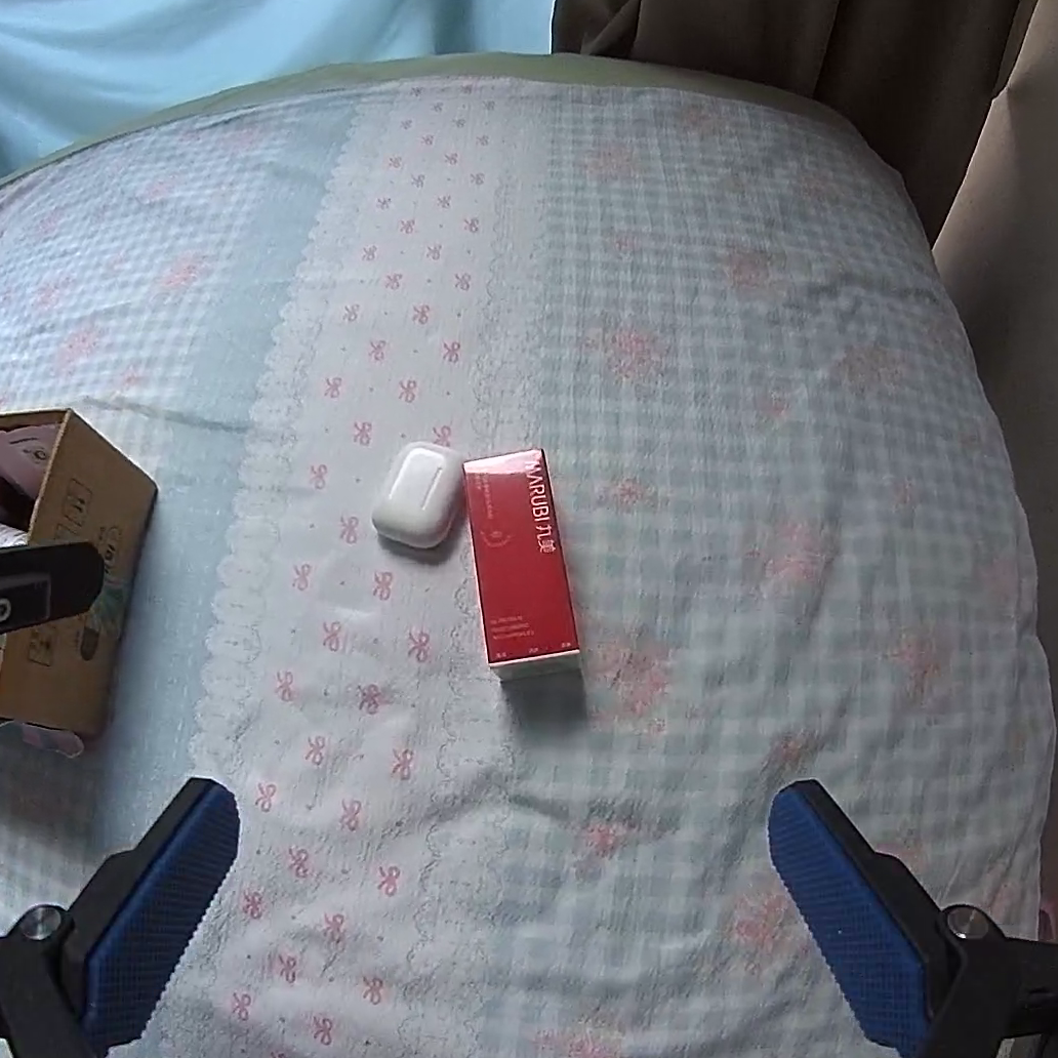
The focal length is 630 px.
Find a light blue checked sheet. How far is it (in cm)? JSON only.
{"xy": [500, 973], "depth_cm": 26.9}
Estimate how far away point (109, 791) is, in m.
0.310
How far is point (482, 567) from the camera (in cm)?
29.1
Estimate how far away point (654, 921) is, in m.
0.271
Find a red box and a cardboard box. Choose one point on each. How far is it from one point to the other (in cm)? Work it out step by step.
Red box: at (529, 625), depth ≈ 28.1 cm
Cardboard box: at (56, 667), depth ≈ 27.7 cm
Gap in the image plane ≈ 25.3 cm
Depth gap = 28.1 - 27.7 = 0.4 cm
Straight-line distance = sqrt(gap in the image plane^2 + depth gap^2) = sqrt(25.3^2 + 0.4^2) = 25.3 cm
